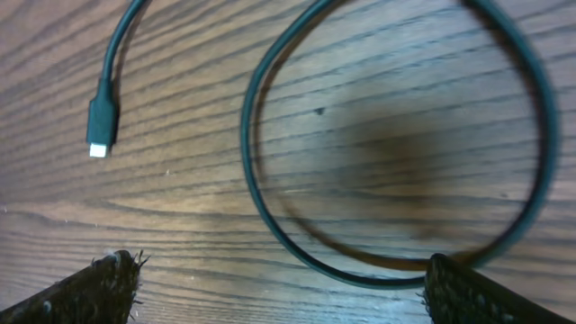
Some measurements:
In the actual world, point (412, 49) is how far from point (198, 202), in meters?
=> 0.116m
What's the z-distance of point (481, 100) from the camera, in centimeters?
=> 10.4cm
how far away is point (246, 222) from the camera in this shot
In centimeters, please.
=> 13.8cm
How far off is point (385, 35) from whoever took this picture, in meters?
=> 0.111m
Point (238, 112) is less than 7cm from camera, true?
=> no
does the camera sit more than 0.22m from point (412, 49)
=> no
